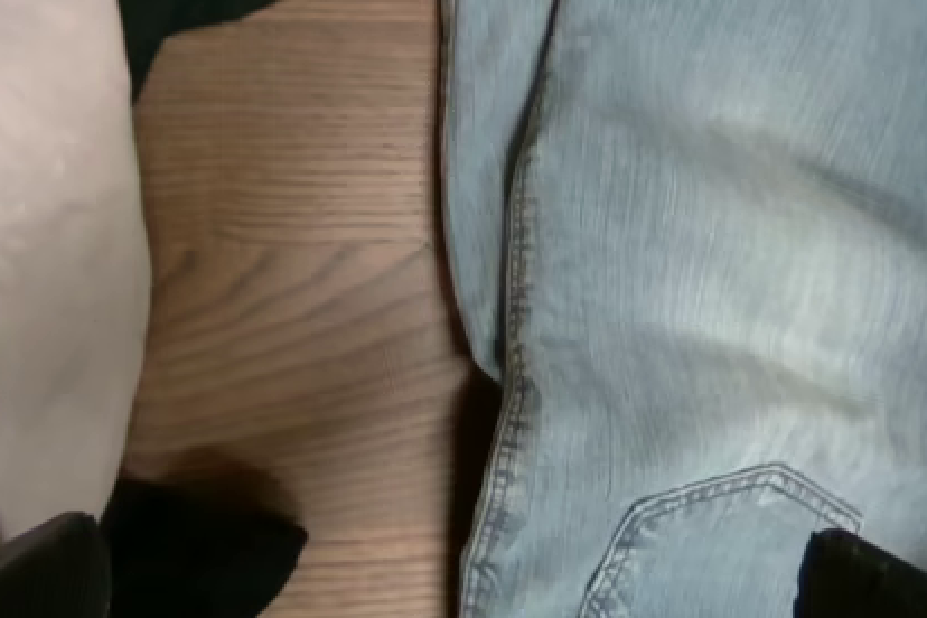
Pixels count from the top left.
How far does the TCP still need to travel forward to reach the level of the denim at x=780, y=381, in inches? Answer: 7.6 inches
Does the denim at x=780, y=381 lie left or right of the jaws? Answer: Right
